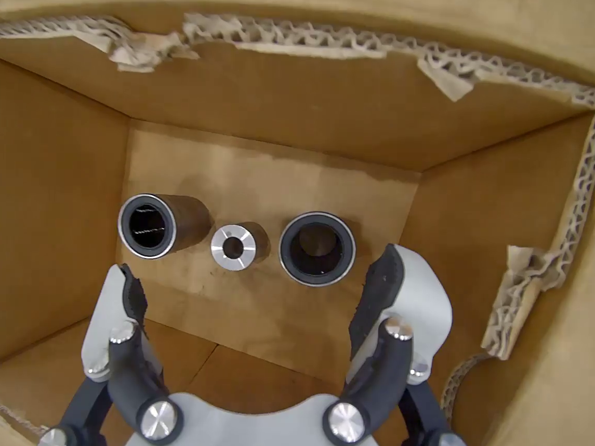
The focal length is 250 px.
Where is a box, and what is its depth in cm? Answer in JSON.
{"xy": [467, 158], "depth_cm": 13.5}
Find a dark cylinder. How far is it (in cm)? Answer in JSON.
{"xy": [317, 244], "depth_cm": 22.3}
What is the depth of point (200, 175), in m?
0.247
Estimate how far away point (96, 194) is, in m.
0.236
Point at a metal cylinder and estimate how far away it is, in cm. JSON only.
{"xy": [155, 225], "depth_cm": 21.7}
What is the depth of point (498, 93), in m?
0.071
